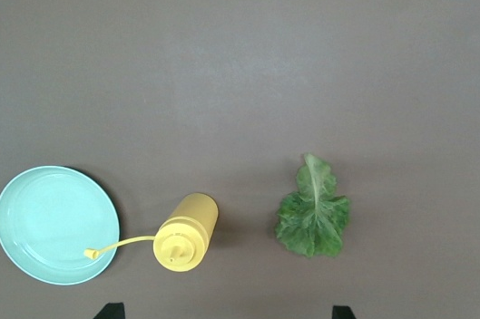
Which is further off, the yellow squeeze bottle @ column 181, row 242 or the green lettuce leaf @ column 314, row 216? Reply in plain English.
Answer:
In terms of distance to the camera, between the yellow squeeze bottle @ column 181, row 242 and the green lettuce leaf @ column 314, row 216 the larger belongs to the green lettuce leaf.
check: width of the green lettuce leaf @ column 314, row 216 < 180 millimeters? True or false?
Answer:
true
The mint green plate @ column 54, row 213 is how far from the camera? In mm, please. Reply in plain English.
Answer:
The camera is separated from the mint green plate @ column 54, row 213 by 572 millimeters.
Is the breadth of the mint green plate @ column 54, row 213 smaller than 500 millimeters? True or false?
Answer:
true
